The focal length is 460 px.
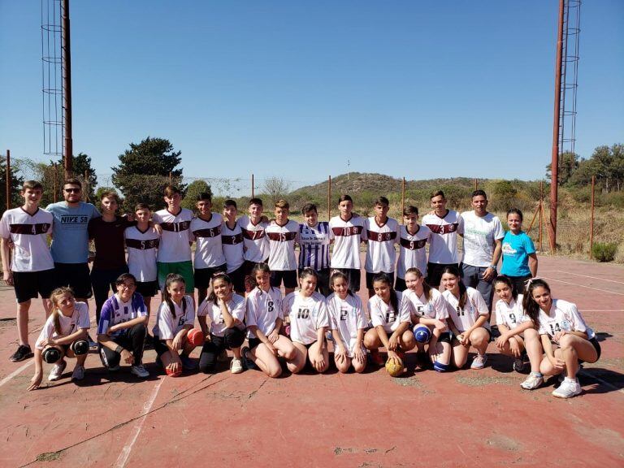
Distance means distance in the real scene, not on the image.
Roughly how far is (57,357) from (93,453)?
4.94 ft

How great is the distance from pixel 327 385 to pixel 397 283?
1.89 metres

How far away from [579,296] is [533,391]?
5281 mm

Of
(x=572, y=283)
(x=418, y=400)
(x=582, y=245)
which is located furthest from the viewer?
(x=582, y=245)

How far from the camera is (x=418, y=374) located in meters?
4.66

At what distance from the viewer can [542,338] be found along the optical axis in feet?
14.1

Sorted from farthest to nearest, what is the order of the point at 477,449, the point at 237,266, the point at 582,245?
the point at 582,245
the point at 237,266
the point at 477,449

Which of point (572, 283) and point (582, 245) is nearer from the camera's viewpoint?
point (572, 283)

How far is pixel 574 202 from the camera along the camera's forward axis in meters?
32.4

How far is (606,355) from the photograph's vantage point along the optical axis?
5.19m

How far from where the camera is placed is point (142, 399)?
404cm

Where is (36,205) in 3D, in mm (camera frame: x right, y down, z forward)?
(-2983, -304, 5043)

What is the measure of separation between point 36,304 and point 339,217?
5.57 meters

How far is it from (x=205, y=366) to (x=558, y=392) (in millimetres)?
3262

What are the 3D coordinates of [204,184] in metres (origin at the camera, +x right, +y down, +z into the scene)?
(-5.71, -2.65, 24.66)

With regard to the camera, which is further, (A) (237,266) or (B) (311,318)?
(A) (237,266)

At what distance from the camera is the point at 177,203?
5551 mm

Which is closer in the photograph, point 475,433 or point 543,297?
point 475,433

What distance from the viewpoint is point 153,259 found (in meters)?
5.38

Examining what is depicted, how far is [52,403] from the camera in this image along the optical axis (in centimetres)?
397

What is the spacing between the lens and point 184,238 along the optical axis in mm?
5527

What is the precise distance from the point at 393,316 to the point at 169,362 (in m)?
2.34

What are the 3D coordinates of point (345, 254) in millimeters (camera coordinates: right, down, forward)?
(416, 256, 5742)
